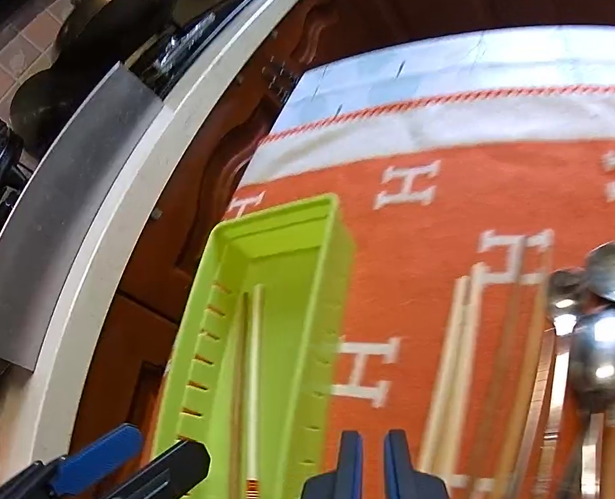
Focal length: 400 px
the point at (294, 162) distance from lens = 15.8 in
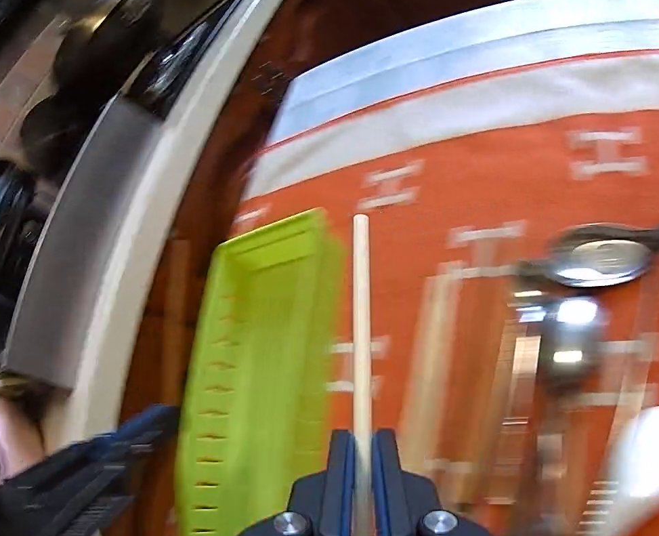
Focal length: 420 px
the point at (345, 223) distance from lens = 13.7 in
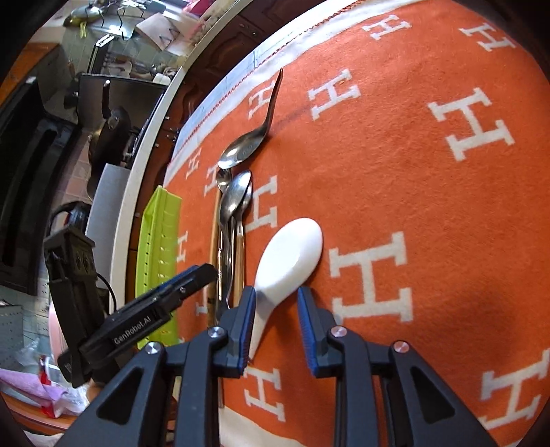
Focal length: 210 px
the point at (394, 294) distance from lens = 3.5 in
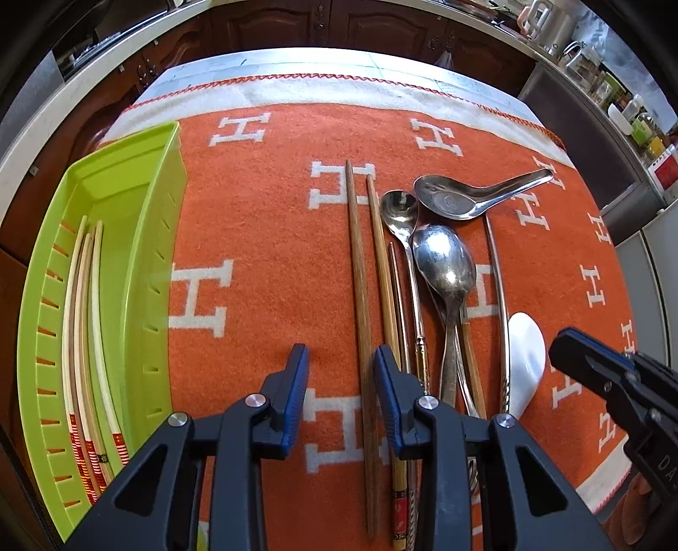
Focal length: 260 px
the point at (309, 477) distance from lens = 4.2 in
